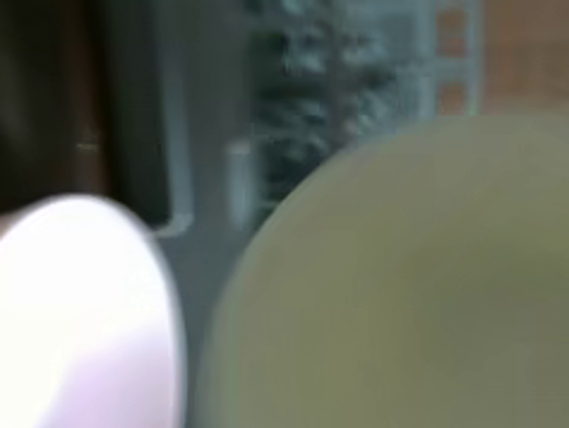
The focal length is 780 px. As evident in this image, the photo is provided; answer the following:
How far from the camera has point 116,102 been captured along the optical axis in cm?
30.7

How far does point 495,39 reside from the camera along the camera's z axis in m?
0.858

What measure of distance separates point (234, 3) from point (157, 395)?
0.461 ft

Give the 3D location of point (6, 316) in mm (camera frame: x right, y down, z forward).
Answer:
(-90, 33, 243)

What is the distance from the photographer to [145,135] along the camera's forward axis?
30.2cm

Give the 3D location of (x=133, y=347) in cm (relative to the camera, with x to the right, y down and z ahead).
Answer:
(-5.2, 4.5, 25.9)

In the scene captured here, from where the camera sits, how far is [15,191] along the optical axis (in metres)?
0.258

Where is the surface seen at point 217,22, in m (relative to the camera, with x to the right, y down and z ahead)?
(-0.025, -0.068, 0.286)

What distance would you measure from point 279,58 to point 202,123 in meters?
0.036

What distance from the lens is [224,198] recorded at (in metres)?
0.296

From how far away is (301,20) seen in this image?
0.280 m

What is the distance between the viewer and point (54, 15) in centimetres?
27.9

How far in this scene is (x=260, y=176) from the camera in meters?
0.295

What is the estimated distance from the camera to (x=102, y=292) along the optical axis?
253 millimetres

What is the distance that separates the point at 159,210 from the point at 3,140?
0.072 meters

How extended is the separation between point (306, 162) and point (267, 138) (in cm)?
1.7
